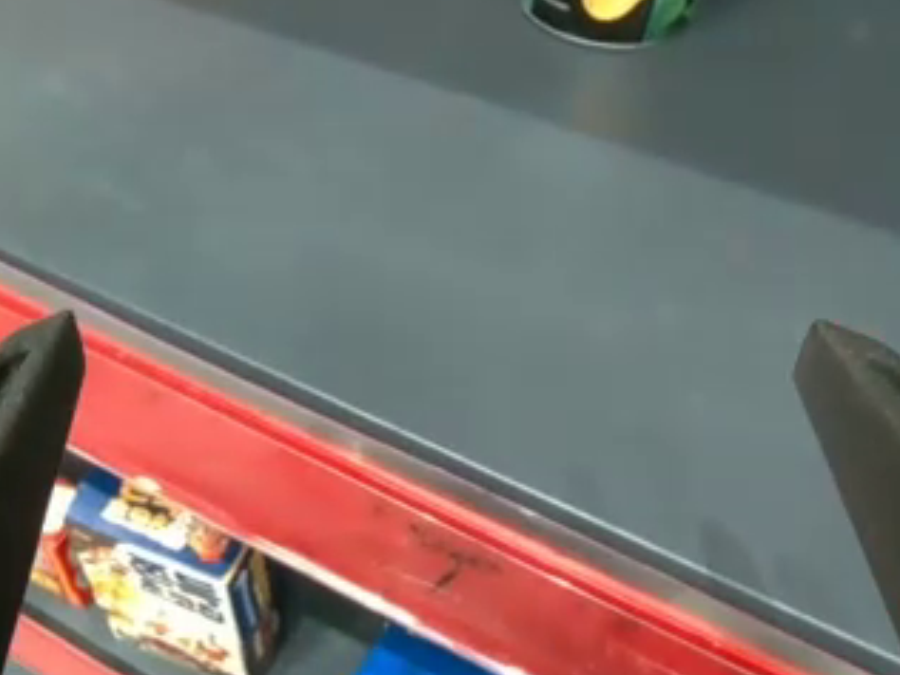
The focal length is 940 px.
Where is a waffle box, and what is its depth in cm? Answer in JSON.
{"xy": [178, 579], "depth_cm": 51.0}
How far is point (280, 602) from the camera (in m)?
0.61
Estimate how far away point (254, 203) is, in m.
0.31
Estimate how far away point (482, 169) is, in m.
0.32
